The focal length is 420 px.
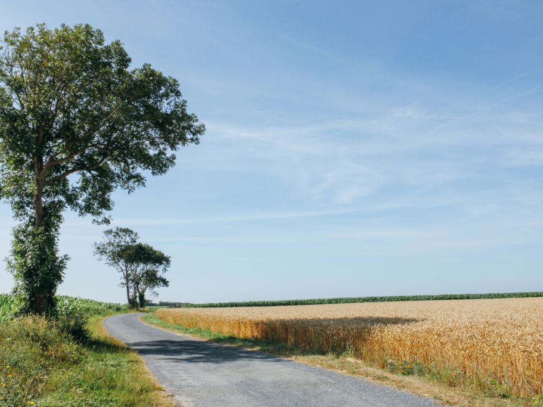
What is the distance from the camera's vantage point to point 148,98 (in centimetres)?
2573

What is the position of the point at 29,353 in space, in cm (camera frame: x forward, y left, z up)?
(1187, 699, -434)

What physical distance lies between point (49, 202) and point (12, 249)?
19.8ft

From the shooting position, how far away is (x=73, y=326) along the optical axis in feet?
63.8

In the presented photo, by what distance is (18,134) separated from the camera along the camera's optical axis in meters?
22.2

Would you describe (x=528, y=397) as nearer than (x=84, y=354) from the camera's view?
Yes

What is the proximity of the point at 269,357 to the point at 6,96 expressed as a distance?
2019 cm

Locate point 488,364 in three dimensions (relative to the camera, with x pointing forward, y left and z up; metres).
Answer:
(10.88, -5.56, -4.14)

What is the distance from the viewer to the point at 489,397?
393 inches

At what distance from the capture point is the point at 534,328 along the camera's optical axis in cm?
1541

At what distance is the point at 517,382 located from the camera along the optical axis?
10.1m

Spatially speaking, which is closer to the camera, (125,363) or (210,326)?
(125,363)

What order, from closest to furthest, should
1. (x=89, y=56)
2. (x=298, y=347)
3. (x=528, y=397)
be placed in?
(x=528, y=397) → (x=298, y=347) → (x=89, y=56)

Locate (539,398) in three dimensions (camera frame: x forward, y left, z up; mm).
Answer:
(9436, -5927, -4336)

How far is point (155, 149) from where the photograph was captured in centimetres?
2709

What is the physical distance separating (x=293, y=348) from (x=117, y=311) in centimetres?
6628

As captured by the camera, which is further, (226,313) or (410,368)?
(226,313)

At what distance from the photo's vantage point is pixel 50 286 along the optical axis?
72.6 ft

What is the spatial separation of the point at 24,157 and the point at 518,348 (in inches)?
1058

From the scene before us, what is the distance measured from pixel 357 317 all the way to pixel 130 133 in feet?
58.0

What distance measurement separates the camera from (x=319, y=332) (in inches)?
730

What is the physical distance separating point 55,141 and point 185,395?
20034 mm

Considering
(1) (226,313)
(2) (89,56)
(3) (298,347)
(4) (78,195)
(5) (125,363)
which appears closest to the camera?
(5) (125,363)
